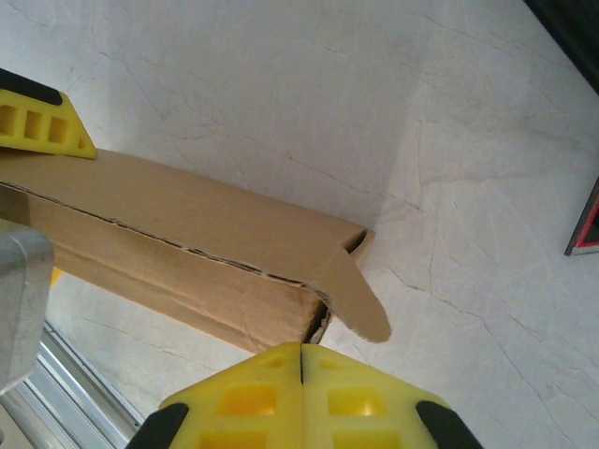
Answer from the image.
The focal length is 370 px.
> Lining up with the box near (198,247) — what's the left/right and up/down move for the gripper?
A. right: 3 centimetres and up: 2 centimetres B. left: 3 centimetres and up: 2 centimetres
B
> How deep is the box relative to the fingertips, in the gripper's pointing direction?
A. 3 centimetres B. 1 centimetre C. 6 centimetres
A
